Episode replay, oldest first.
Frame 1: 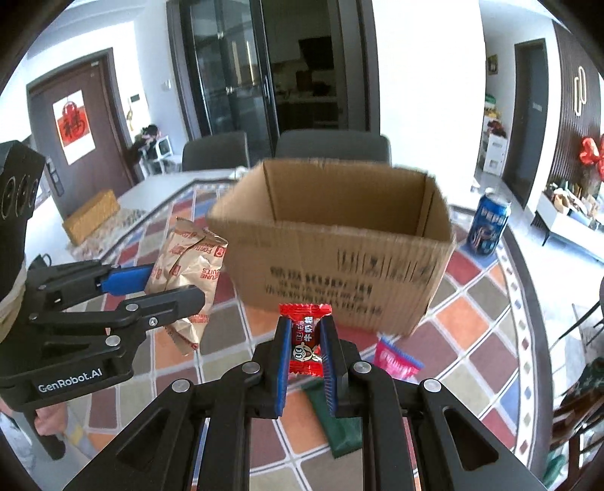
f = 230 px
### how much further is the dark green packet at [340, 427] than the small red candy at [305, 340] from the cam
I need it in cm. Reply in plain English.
The depth of the dark green packet at [340, 427] exceeds that of the small red candy at [305, 340] by 6.6 centimetres.

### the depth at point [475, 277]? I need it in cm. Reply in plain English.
The range from the camera to point [475, 277] is 30.4 centimetres.

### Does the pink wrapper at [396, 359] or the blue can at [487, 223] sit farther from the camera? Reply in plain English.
Of the pair the pink wrapper at [396, 359] and the blue can at [487, 223], the one farther out is the blue can.

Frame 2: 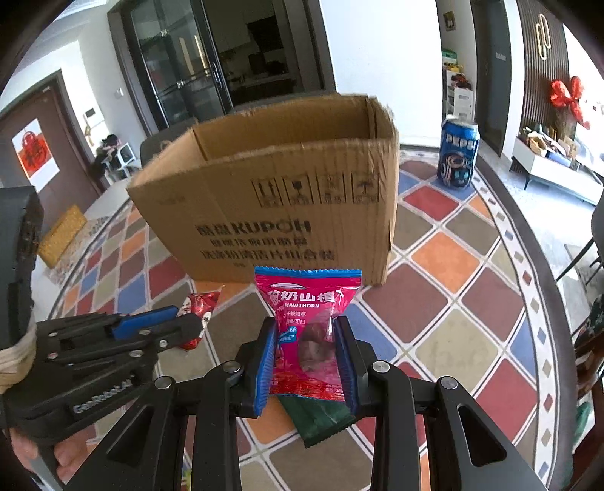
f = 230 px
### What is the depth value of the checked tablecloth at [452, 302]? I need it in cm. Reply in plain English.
The checked tablecloth at [452, 302] appears at a camera distance of 19.5 centimetres.

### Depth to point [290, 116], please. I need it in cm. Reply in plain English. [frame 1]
Point [290, 116] has a depth from the camera of 303.0 centimetres.

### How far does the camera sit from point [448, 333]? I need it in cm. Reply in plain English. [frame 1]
Point [448, 333] sits 24.7 centimetres from the camera.

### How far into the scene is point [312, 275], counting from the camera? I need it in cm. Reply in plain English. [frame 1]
The z-distance from the camera to point [312, 275] is 22.1 centimetres.

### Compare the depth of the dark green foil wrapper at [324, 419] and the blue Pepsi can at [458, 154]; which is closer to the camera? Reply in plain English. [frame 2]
Looking at the dark green foil wrapper at [324, 419] and the blue Pepsi can at [458, 154], the camera sits closer to the dark green foil wrapper.

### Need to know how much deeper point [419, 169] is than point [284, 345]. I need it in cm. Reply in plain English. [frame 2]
The depth of point [419, 169] exceeds that of point [284, 345] by 24.8 centimetres.

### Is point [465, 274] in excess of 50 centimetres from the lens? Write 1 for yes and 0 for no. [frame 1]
0

